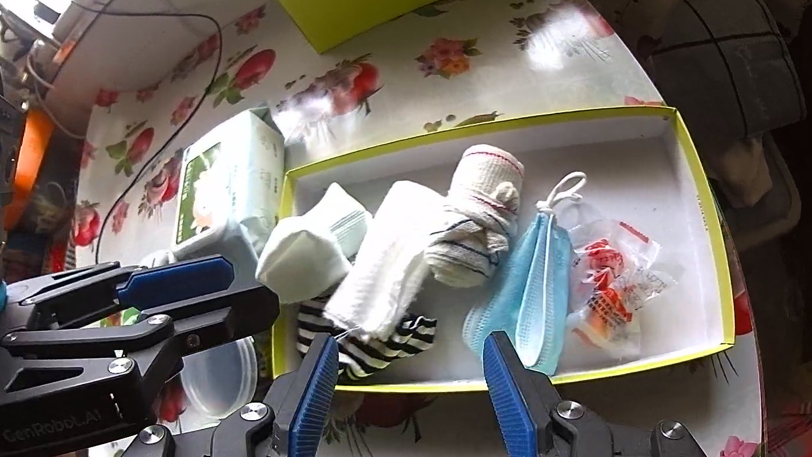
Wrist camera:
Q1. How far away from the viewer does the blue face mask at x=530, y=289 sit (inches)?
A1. 7.0 inches.

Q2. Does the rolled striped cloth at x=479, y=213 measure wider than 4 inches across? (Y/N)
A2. N

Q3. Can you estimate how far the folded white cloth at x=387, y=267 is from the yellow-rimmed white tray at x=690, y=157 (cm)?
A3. Straight line: 20.3 centimetres.

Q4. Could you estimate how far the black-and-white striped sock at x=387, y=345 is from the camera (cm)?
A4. About 20.0 centimetres.

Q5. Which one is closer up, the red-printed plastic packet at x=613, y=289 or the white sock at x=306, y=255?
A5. The red-printed plastic packet sits closer.

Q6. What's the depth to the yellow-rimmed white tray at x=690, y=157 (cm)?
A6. Depth: 16.8 centimetres.

